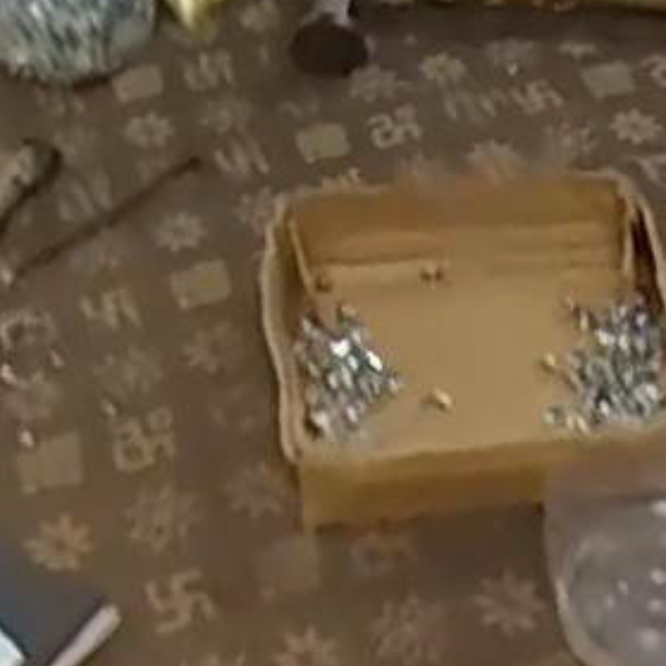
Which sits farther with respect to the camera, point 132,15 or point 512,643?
point 132,15

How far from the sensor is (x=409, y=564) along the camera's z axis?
458 mm

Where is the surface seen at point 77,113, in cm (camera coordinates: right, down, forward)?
(-10.7, -9.3, 62.4)

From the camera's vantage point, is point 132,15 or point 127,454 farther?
point 132,15

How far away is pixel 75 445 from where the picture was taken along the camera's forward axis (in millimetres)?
503

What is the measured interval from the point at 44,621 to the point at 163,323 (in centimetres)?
13.4

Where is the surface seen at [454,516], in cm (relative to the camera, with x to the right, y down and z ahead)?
(3.9, 5.9, 46.3)

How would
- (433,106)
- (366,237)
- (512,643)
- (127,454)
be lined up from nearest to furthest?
(512,643)
(127,454)
(366,237)
(433,106)

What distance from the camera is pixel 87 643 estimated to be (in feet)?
1.461

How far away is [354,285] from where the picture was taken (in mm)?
537

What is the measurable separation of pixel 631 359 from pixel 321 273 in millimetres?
120

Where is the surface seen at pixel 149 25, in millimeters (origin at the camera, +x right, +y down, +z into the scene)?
(-80, -136, 648)

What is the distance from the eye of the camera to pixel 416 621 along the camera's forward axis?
17.39 inches

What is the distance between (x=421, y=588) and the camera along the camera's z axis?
0.454 m

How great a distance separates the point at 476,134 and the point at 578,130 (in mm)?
43

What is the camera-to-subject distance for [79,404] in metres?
0.515

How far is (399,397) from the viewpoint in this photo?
19.76 inches

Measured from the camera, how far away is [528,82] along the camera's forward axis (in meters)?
0.622

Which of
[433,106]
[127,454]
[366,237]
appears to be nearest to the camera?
[127,454]

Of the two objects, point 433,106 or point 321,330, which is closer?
point 321,330

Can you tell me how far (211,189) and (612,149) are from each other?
164 mm

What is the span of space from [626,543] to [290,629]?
0.107 metres

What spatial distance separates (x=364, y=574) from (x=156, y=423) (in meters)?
0.096
